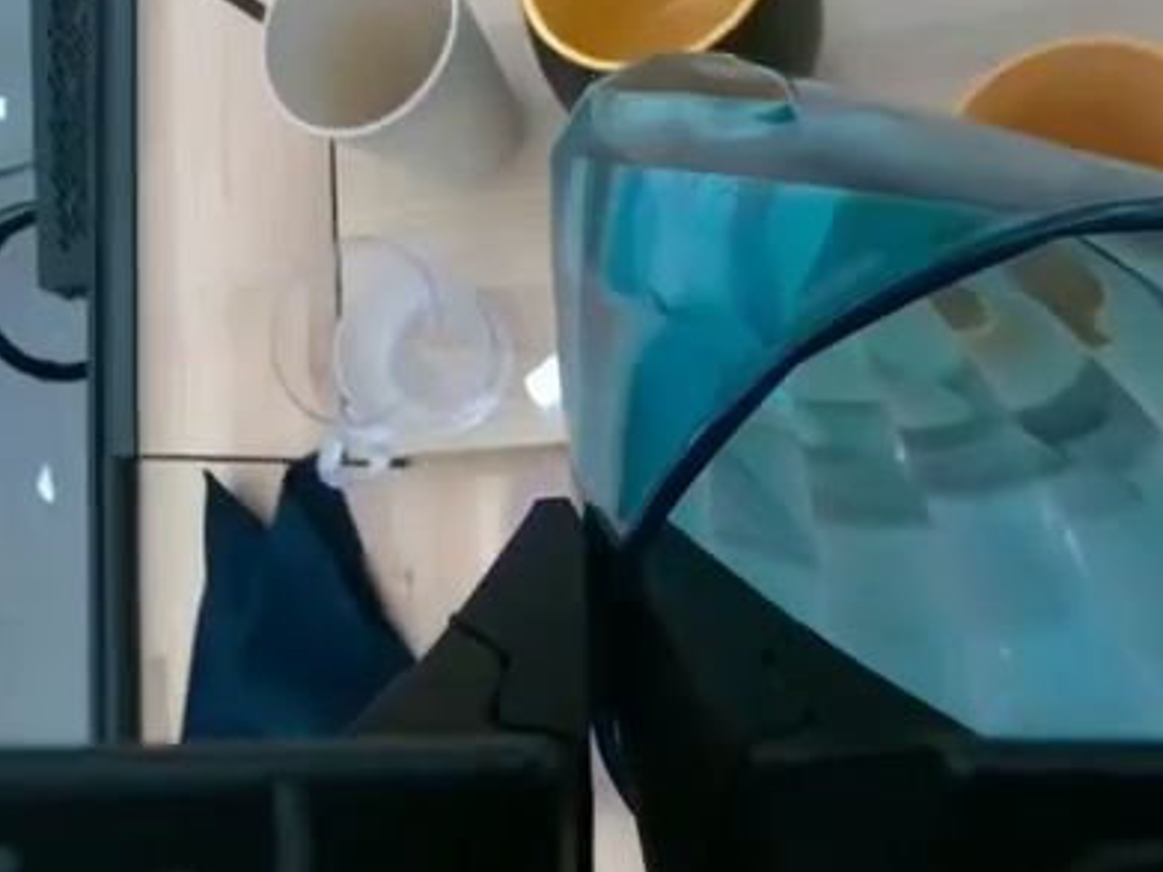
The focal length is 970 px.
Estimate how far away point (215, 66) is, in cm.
56.9
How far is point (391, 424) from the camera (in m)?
0.443
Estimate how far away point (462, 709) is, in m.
0.062
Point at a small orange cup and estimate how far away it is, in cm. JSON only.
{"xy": [1099, 93], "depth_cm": 28.4}
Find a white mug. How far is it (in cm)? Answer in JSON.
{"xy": [429, 105], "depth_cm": 35.0}
